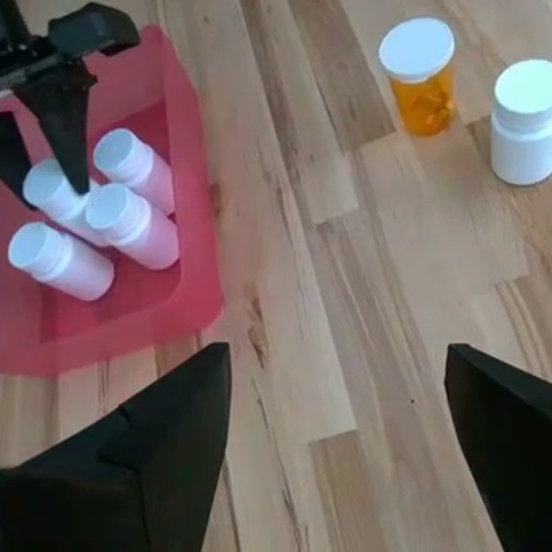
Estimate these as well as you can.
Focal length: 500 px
Query: What three-part shift, in the hand's frame, reaches the white bottle at (529,86)? No need to be exact.
Result: right 11 cm / up 6 cm / forward 19 cm
Query: Horizontally speaking, is the amber pill bottle at (417,46) right of the tool tip?
Result: yep
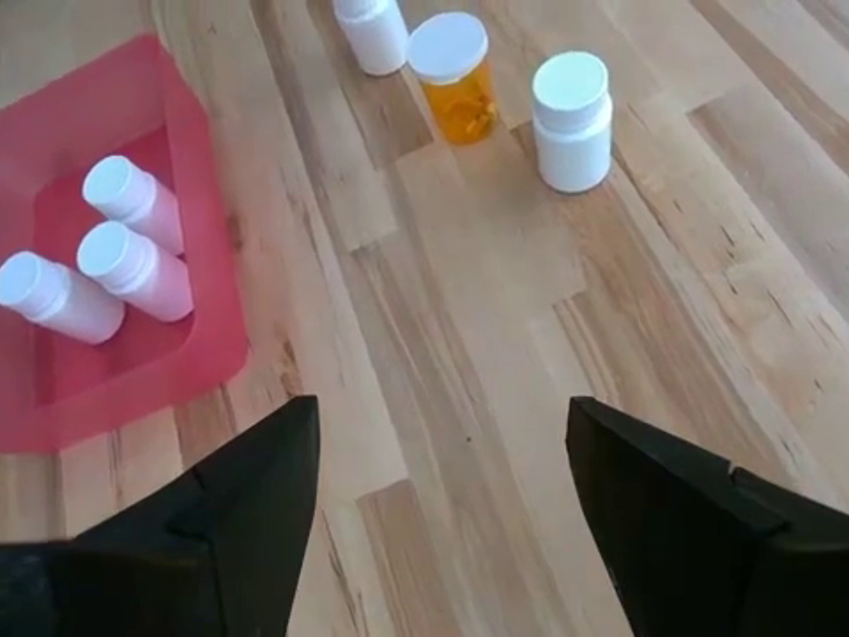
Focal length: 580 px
Query: Horizontally speaking, is the white bottle at (43,291) right of the tool tip?
Result: nope
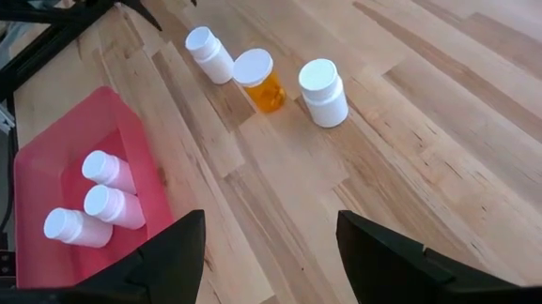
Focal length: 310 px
Query: Horizontally speaking, is the white bottle at (213,59) right of the tool tip?
Result: nope
